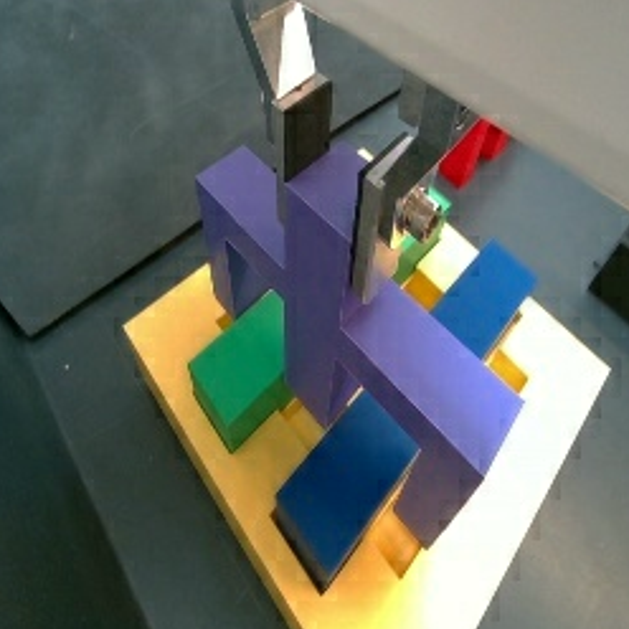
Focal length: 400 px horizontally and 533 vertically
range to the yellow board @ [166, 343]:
24.9cm
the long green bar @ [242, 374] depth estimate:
21.1cm
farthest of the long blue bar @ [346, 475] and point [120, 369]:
point [120, 369]
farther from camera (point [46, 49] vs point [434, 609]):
point [46, 49]
